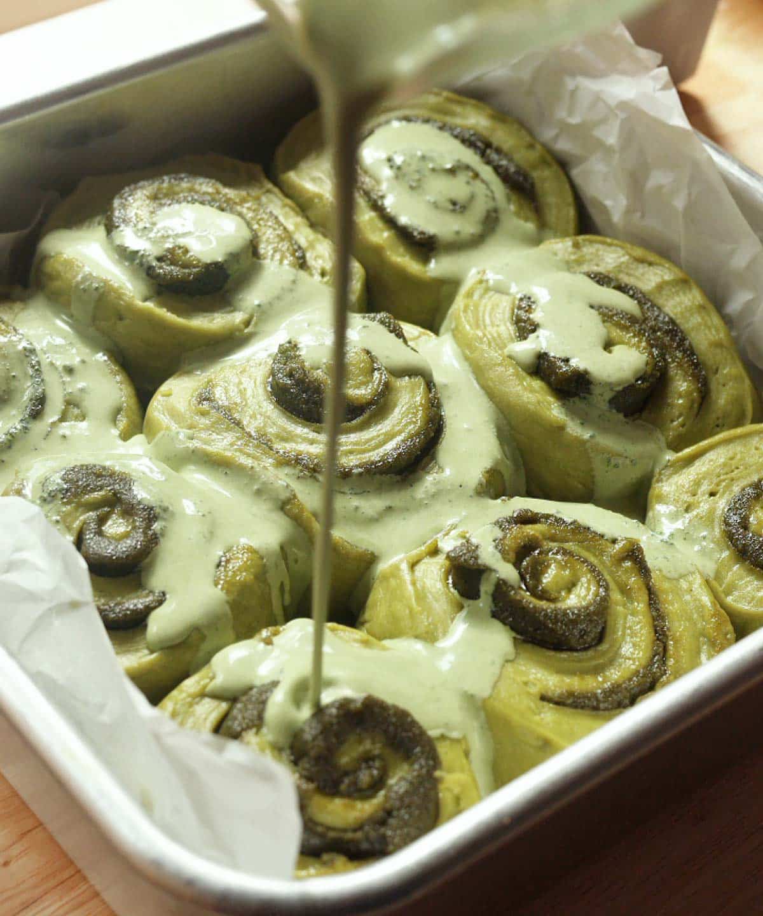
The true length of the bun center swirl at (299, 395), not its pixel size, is 5.6 centimeters.
